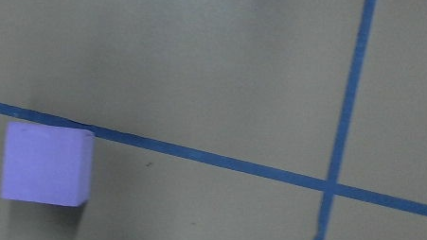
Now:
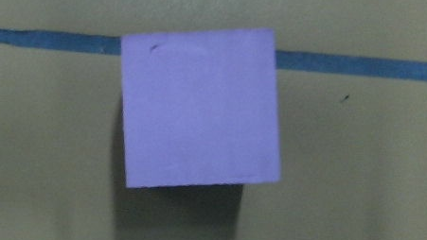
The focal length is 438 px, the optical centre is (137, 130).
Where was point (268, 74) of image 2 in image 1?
[78, 152]
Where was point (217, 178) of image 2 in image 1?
[45, 200]
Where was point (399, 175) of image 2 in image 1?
[174, 211]
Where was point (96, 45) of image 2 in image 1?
[13, 112]
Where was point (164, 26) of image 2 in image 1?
[54, 106]
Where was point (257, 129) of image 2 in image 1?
[68, 179]
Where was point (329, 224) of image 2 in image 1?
[130, 233]
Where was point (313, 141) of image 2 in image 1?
[129, 184]
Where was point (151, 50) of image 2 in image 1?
[22, 131]
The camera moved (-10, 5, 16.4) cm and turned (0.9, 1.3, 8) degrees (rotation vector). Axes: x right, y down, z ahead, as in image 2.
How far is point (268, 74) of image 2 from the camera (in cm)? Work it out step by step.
Match in image 1: (78, 152)
Lens distortion: small
Corrected for the turn = (78, 152) rotated by (-0.9, -1.3, -8) degrees = (72, 168)
Shift in x = 72 - 268 = -196 px
Pixels from centre = 72 - 137 = -65 px
Depth = (focal length · move right - pixels from centre · move ahead) / shift = (438 · (-10) - (-65) · 16.4) / (-196) = (-4380 - (-1066)) / (-196) = -3314 / (-196) = 16.9 cm
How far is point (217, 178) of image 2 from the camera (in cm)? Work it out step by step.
Match in image 1: (45, 200)
Lens distortion: small
Corrected for the turn = (45, 200) rotated by (-0.9, -1.3, -8) degrees = (46, 220)
Shift in x = 46 - 217 = -171 px
Pixels from centre = 46 - 137 = -91 px
Depth = (focal length · move right - pixels from centre · move ahead) / shift = (438 · (-10) - (-91) · 16.4) / (-171) = (-4380 - (-1492.4)) / (-171) = -2887.6 / (-171) = 16.9 cm
